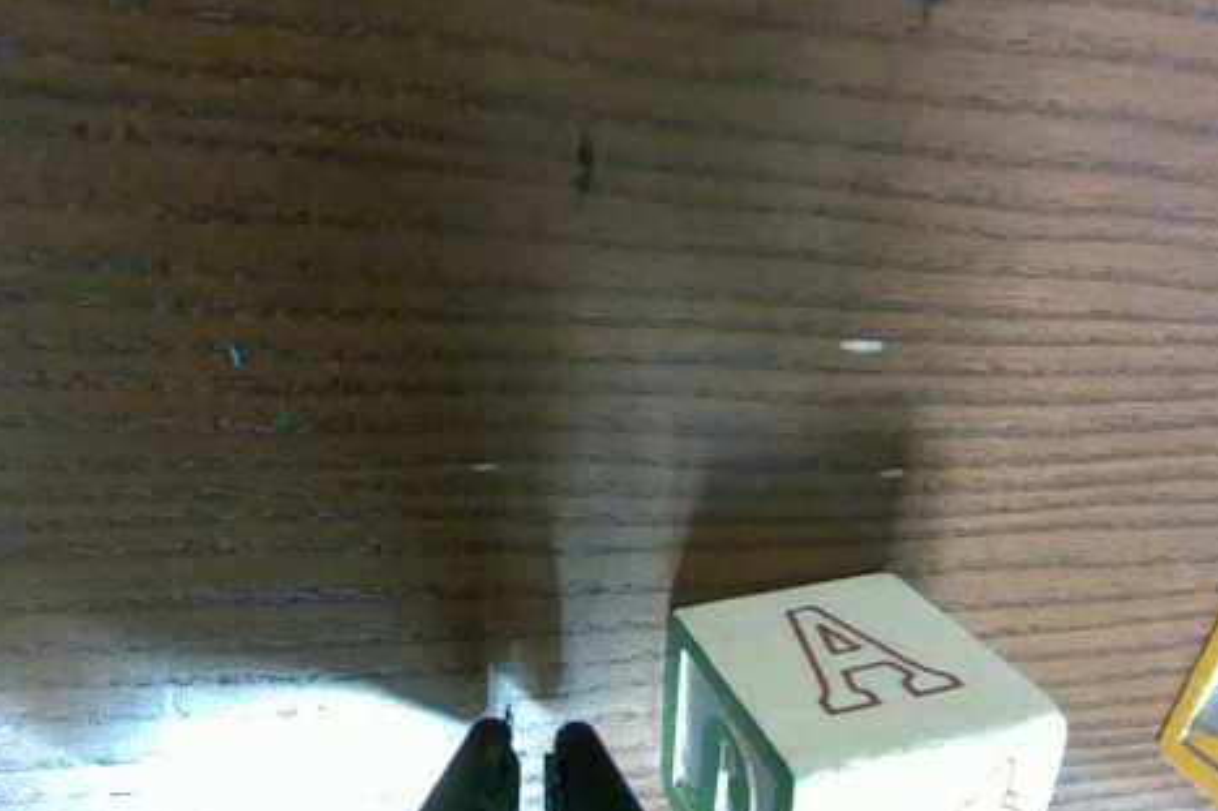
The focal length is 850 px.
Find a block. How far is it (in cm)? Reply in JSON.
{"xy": [867, 741], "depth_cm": 7.9}
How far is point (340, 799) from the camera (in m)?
0.102
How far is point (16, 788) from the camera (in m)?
0.091
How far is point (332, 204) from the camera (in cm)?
7.7
